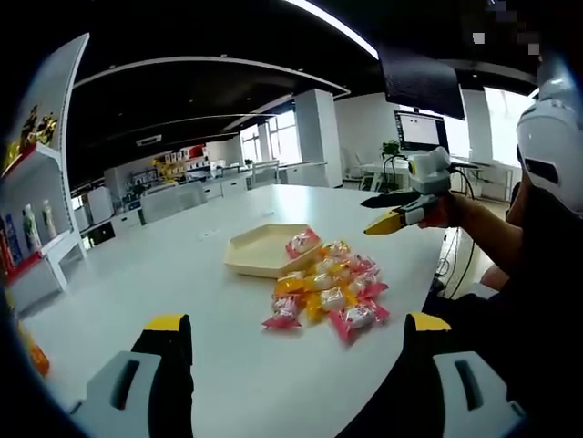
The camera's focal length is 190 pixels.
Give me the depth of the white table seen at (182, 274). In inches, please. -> 14.4 in
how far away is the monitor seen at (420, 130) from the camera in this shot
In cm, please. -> 77.1 cm
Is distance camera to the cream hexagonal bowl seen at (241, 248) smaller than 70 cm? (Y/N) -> Y
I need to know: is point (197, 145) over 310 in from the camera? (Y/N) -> N
